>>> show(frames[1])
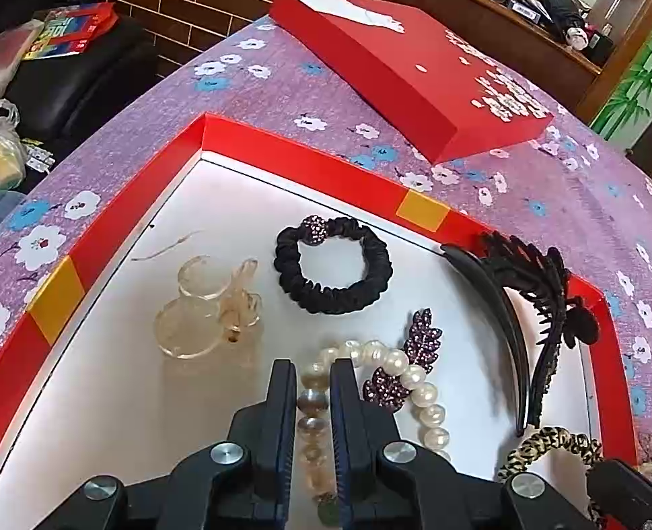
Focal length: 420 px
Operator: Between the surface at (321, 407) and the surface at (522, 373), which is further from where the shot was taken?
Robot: The surface at (522, 373)
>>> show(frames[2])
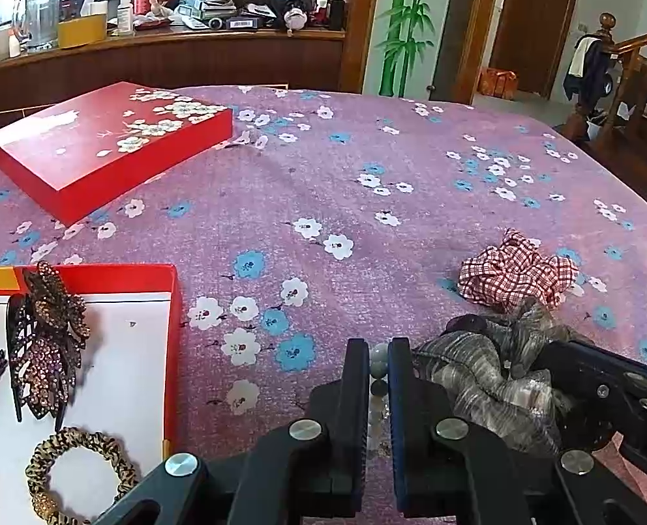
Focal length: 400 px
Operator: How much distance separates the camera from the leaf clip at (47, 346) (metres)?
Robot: Roughly 0.167 m
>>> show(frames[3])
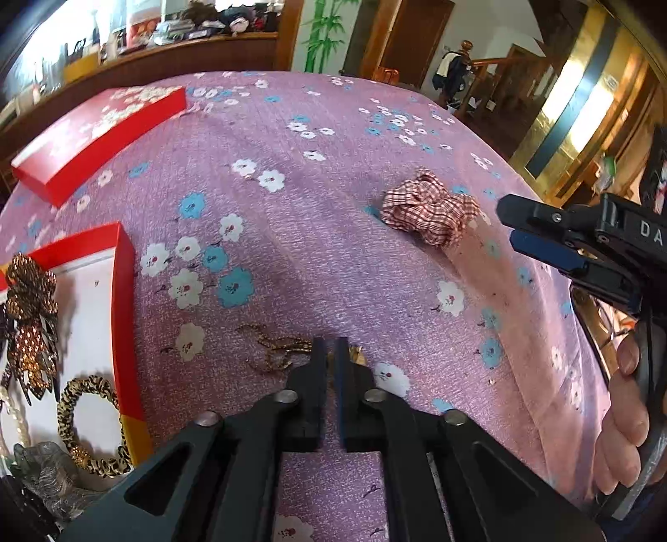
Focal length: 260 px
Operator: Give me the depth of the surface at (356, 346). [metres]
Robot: Roughly 0.141 m
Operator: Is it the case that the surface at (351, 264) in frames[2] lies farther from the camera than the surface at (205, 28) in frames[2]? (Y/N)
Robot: N
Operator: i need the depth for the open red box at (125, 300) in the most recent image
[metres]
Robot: Roughly 0.110 m
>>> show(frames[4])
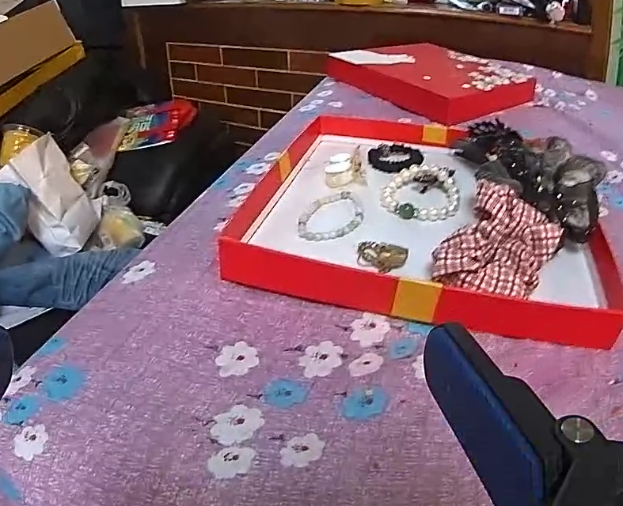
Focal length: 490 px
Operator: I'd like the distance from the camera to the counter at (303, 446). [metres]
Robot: Roughly 0.212 m
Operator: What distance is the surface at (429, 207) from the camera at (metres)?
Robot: Roughly 0.389 m
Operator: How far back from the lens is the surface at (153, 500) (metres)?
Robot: Roughly 0.182 m
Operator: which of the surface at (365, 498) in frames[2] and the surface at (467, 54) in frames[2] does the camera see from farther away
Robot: The surface at (467, 54) in frames[2]
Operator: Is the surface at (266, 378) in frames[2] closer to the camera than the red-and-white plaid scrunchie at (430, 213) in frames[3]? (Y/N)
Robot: N
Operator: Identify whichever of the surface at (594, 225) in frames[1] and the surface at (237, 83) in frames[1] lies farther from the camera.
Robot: The surface at (594, 225) in frames[1]
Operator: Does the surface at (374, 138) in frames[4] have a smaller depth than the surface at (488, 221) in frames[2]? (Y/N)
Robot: N
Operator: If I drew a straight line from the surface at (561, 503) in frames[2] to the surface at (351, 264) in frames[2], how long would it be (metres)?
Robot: Roughly 0.244 m
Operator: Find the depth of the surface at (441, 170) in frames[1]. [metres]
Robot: Roughly 0.290 m
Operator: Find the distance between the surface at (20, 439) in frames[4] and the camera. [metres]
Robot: Roughly 0.196 m
